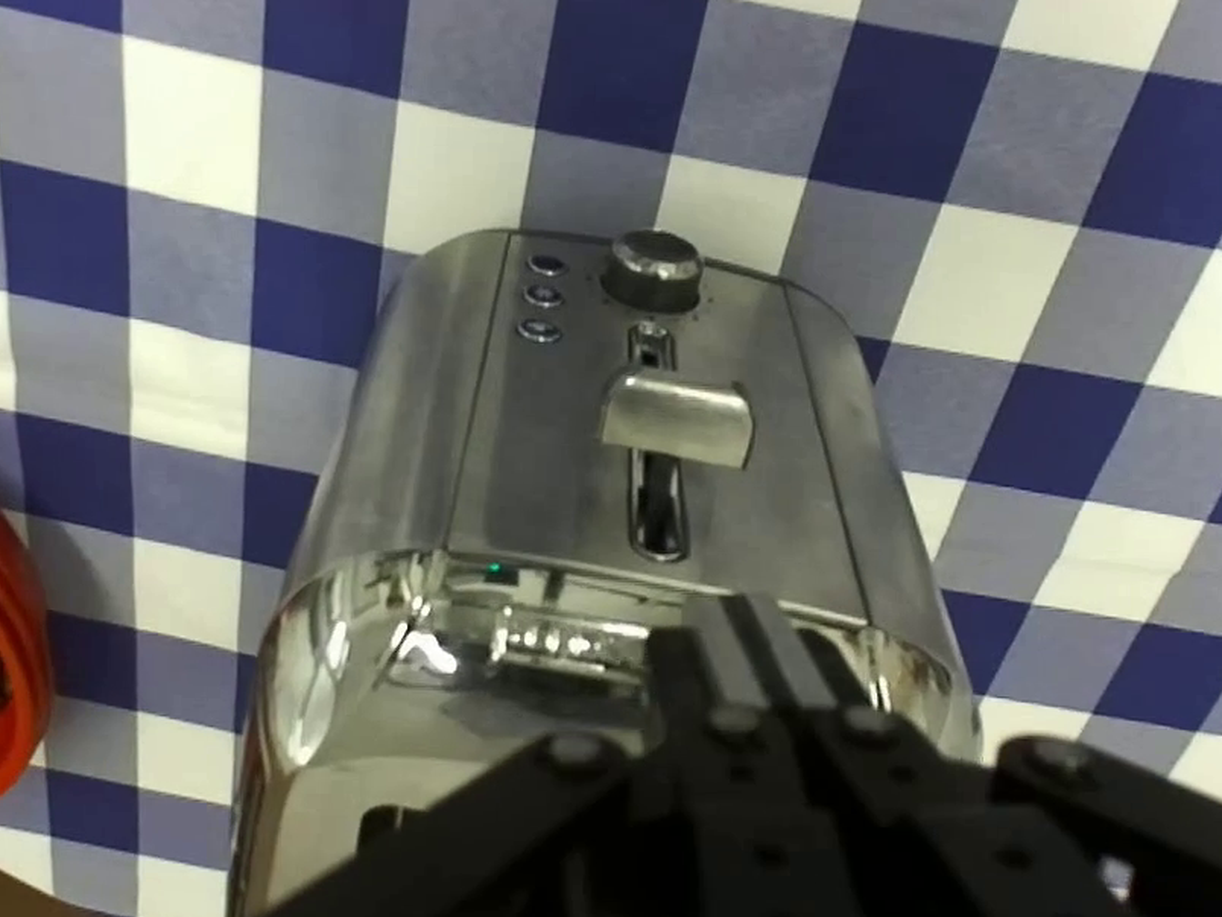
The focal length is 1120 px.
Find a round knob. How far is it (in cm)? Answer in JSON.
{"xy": [654, 272], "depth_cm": 28.7}
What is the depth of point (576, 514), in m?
0.225
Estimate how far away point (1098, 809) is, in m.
0.113
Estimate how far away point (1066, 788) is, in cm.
11.6
